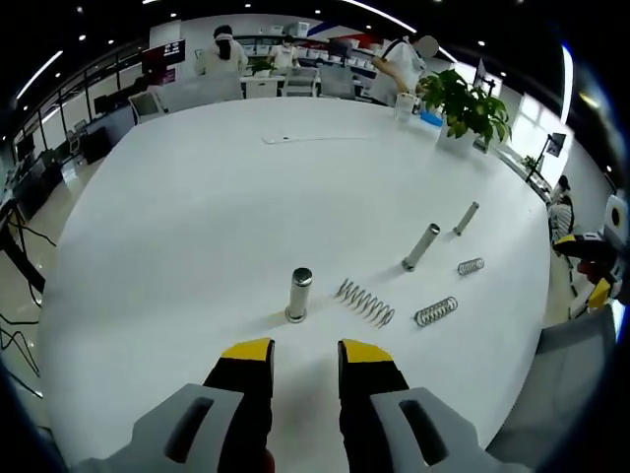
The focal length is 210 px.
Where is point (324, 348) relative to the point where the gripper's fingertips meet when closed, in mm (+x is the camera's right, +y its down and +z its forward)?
(7, 19, 28)

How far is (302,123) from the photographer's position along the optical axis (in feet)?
1.60

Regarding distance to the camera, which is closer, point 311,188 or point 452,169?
point 311,188

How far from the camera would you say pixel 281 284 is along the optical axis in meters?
0.18

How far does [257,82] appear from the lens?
2013 millimetres

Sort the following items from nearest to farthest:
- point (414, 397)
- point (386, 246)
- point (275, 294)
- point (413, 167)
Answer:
1. point (414, 397)
2. point (275, 294)
3. point (386, 246)
4. point (413, 167)

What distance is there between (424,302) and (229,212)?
234 millimetres

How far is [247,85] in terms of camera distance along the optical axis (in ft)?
6.59

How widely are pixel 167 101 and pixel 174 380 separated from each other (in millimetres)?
1148

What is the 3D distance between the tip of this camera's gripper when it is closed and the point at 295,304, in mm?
30

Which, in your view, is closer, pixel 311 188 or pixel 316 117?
pixel 311 188

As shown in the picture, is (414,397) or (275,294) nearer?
(414,397)

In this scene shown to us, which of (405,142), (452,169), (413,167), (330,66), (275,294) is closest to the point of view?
(275,294)

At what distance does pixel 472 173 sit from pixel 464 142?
17.8 cm

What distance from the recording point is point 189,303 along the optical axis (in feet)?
0.50

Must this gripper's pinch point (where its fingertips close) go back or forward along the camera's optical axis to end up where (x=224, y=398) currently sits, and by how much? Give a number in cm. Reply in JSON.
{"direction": "back", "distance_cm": 6.1}

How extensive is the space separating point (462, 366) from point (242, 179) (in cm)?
34.8

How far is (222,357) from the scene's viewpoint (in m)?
0.08

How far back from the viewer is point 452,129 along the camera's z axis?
1.674 ft

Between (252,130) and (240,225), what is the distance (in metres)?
0.33

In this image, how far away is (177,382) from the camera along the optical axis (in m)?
0.11

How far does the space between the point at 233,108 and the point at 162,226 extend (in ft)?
2.06

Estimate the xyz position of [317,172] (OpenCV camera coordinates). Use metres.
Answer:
(0.012, -0.113, 0.309)

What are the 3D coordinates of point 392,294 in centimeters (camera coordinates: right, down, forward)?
(7.7, 4.5, 18.2)

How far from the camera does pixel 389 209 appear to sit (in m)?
0.27

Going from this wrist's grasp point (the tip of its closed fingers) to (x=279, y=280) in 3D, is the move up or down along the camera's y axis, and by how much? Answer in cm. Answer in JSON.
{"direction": "up", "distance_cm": 2.8}

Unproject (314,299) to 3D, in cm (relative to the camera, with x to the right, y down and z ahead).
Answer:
(0.4, 4.5, 17.1)
